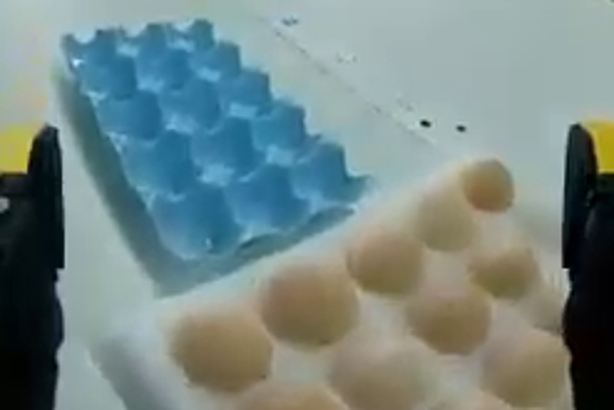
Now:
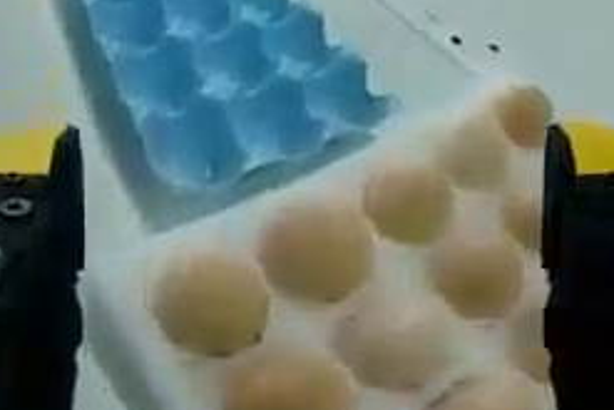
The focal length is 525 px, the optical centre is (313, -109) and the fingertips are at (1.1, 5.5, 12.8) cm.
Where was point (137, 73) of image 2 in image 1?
[145, 163]
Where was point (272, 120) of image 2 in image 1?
[265, 201]
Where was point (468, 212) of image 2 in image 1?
[439, 269]
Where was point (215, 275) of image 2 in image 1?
[223, 327]
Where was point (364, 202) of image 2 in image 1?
[347, 264]
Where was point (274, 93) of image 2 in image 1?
[265, 178]
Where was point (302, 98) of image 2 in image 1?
[289, 181]
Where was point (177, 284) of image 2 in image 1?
[190, 336]
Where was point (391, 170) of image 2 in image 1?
[370, 237]
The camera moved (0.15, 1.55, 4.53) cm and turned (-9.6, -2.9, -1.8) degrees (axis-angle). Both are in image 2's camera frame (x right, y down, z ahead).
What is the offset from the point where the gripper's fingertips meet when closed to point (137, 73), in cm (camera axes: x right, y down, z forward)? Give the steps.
Match in image 1: (145, 163)
Lens distortion: too large to triangulate
Depth by eye: about 26.1 cm
Right of the camera: about -9.5 cm
Down from the camera: about 9.9 cm
From the fingertips = (right, down, depth) - fingertips = (-9.5, 9.9, 26.1) - (1.1, 5.5, 12.8) = (-10.6, 4.4, 13.3) cm
Between the fingers? no
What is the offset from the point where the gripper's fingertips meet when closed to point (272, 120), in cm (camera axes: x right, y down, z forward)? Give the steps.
Match in image 1: (265, 201)
Lens distortion: too large to triangulate
Depth by eye: about 25.8 cm
Right of the camera: about -2.2 cm
Down from the camera: about 12.1 cm
From the fingertips = (right, down, depth) - fingertips = (-2.2, 12.1, 25.8) - (1.1, 5.5, 12.8) = (-3.3, 6.6, 13.0) cm
Between the fingers? no
